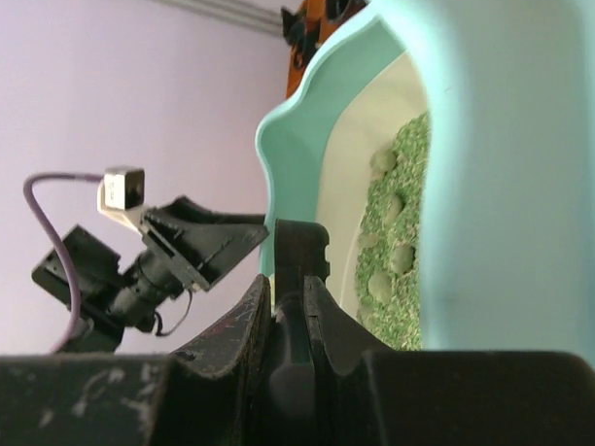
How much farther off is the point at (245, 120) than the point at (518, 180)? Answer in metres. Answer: 0.677 meters
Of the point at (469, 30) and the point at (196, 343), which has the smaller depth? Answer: the point at (196, 343)
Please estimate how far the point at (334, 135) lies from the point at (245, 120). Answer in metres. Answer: 0.439 meters
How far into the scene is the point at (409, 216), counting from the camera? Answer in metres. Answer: 0.401 meters
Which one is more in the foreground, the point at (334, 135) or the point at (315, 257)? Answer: the point at (315, 257)
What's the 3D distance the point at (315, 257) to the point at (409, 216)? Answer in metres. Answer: 0.246 meters
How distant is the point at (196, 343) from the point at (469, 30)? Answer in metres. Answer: 0.161 meters
